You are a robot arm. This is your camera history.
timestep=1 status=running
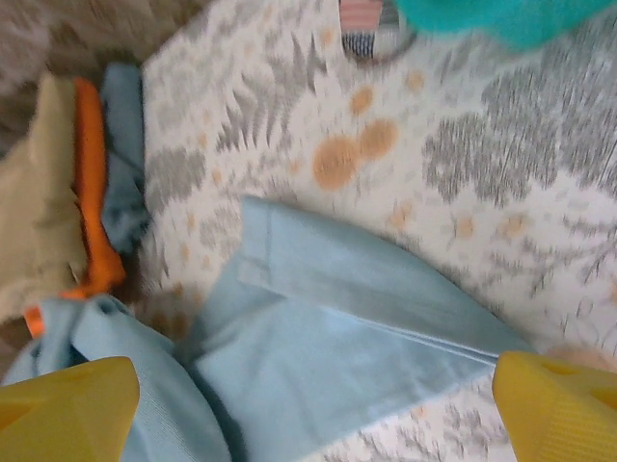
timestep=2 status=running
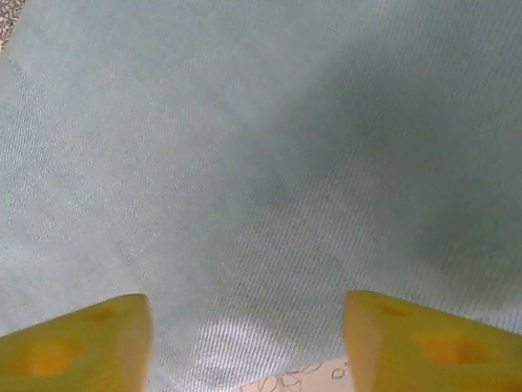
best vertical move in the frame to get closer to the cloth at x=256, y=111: up
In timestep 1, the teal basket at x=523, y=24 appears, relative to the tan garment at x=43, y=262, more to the right.
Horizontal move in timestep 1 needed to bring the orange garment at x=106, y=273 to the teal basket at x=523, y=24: right.
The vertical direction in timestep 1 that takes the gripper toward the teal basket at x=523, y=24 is up.
